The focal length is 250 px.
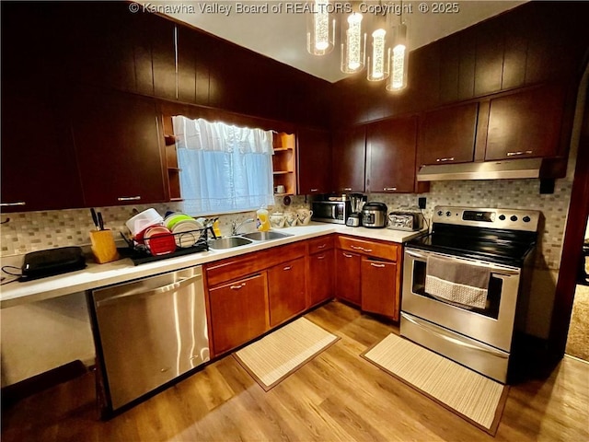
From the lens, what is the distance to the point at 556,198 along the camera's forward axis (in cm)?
193

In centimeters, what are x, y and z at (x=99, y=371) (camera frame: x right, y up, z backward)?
(-115, -89, -146)

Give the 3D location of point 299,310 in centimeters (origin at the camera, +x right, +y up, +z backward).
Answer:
(5, -91, -251)

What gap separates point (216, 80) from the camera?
6.71 feet

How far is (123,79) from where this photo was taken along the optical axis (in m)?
1.65

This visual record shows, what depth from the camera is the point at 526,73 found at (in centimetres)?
174

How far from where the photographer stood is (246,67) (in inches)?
85.7

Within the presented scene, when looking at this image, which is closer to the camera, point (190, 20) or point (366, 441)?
point (366, 441)

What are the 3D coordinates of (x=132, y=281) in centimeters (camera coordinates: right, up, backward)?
(-98, -36, -150)

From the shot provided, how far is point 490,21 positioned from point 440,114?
0.66m

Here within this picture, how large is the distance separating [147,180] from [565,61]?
9.60ft

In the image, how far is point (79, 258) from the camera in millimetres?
1559

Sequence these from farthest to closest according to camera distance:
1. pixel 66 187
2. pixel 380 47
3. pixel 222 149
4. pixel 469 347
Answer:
pixel 222 149
pixel 469 347
pixel 66 187
pixel 380 47

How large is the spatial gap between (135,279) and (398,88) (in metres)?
1.92

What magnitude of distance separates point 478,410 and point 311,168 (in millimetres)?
2429

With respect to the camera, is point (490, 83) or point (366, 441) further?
point (490, 83)

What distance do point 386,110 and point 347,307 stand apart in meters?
2.13

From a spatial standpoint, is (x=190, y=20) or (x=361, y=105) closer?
(x=190, y=20)

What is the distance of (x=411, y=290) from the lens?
7.02ft

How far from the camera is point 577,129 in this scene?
183 centimetres

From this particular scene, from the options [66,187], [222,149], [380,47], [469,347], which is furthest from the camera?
[222,149]

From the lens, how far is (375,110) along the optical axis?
2.59 m

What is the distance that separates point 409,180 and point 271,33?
1758 millimetres
